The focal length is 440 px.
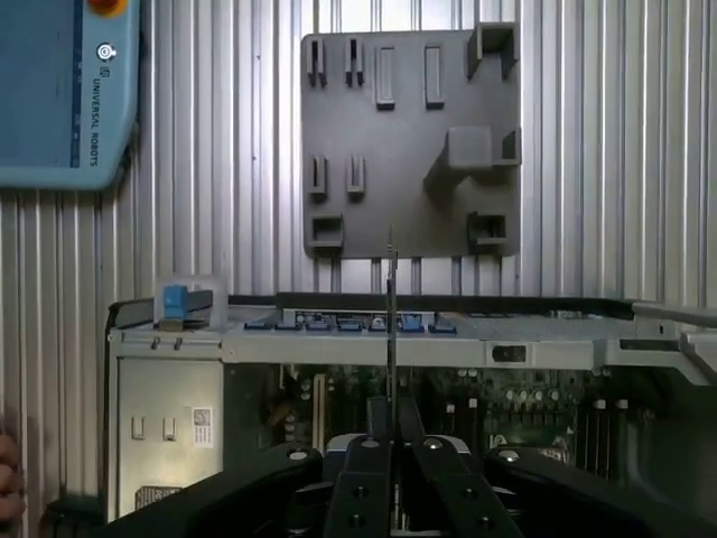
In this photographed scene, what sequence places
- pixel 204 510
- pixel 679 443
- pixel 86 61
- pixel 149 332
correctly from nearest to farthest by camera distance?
pixel 204 510 → pixel 149 332 → pixel 679 443 → pixel 86 61

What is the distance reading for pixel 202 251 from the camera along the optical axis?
435mm

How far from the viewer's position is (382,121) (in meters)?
0.42

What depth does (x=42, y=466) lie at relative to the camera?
17.15 inches

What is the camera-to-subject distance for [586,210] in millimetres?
427

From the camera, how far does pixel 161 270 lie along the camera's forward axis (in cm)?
43.5

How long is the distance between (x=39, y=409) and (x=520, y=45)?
0.60 m

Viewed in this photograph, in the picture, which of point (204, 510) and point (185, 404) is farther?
point (185, 404)

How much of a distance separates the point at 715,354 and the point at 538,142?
0.809 feet

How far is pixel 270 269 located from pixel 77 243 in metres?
0.20

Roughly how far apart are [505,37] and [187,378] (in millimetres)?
388

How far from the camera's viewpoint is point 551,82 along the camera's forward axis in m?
0.43

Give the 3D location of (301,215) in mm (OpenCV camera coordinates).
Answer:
(-55, -57, 433)

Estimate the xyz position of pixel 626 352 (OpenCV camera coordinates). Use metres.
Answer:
(0.170, 0.049, 0.276)

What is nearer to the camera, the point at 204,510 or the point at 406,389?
the point at 204,510

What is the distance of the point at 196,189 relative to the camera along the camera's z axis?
435 mm

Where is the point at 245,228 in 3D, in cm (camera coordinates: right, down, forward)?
(-11.0, -4.5, 43.4)

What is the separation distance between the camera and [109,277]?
0.44 metres

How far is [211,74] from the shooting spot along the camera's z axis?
433 mm

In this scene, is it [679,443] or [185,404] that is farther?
[679,443]

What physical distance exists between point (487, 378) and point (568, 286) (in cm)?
12.1

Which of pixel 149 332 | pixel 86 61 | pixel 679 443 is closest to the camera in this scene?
pixel 149 332

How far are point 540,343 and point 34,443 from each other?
0.48 meters
